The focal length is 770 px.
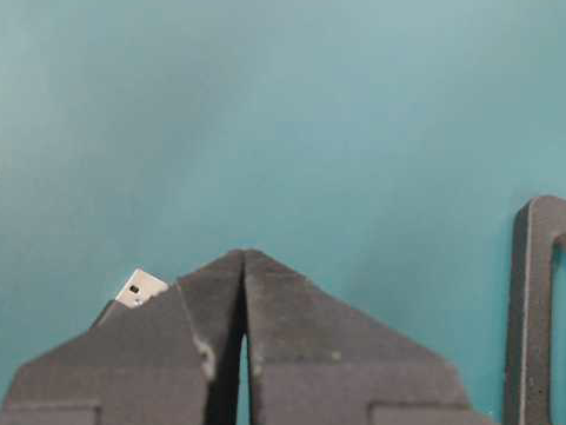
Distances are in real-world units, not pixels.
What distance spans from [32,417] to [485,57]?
0.860 feet

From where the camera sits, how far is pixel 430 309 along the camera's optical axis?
0.23m

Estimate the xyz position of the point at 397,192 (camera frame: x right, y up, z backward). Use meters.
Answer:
(0.037, 0.006, -0.251)

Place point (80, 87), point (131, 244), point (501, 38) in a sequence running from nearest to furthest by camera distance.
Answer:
point (131, 244) < point (80, 87) < point (501, 38)

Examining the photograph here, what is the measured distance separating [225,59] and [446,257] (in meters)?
0.10

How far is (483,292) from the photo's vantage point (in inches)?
9.38

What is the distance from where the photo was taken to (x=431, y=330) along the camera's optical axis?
0.23m

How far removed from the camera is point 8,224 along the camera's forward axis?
0.675ft

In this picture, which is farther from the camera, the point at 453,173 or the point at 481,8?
the point at 481,8

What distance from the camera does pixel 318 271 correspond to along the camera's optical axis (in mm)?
225

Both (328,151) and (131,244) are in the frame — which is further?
(328,151)

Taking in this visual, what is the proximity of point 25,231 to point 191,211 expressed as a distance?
0.05 metres

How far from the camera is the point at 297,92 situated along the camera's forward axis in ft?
0.86

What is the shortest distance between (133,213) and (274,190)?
0.148 feet

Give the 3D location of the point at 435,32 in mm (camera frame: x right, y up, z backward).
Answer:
(59, 69, -301)

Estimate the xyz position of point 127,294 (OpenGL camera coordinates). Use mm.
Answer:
(-42, -22, -203)

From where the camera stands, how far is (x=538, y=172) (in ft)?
0.90

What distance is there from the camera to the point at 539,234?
247 mm

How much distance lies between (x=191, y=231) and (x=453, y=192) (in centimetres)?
9.2

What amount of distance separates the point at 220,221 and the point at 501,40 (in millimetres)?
152

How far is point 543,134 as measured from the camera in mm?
285

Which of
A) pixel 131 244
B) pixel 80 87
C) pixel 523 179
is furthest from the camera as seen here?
pixel 523 179

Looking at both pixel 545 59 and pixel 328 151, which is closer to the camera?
pixel 328 151
